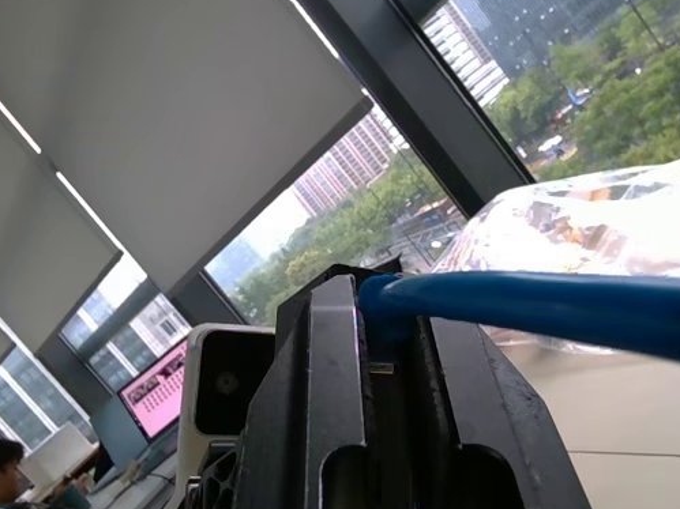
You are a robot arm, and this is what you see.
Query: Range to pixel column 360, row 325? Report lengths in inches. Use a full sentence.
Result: Relative to the camera, pixel column 360, row 325 sits at a depth of 3 in.
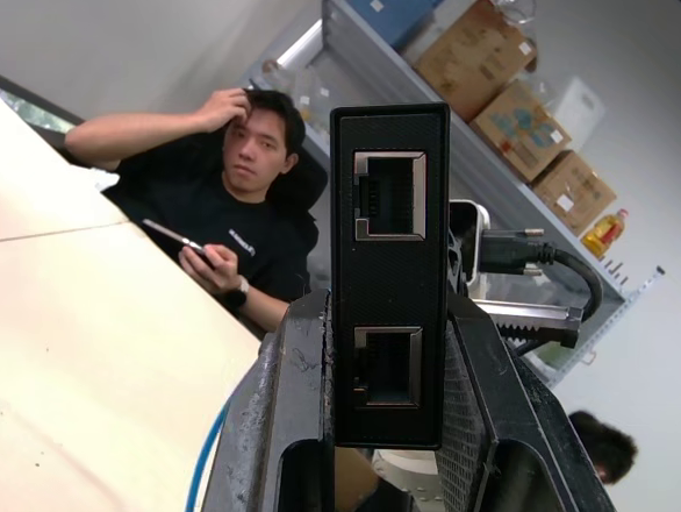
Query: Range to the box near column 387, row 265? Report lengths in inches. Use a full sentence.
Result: Relative to the camera, the box near column 387, row 265 sits at a depth of 3 in.
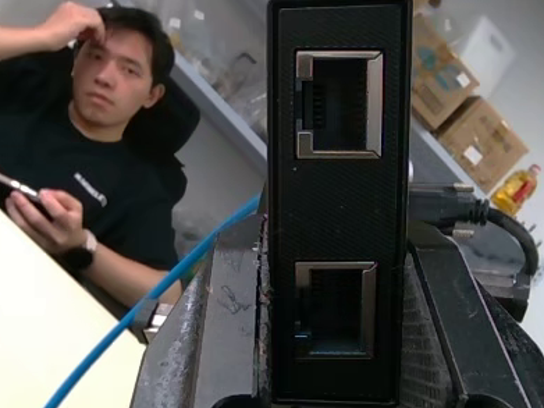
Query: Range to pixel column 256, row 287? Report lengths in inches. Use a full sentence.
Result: Relative to the camera, pixel column 256, row 287 sits at a depth of 3 in.
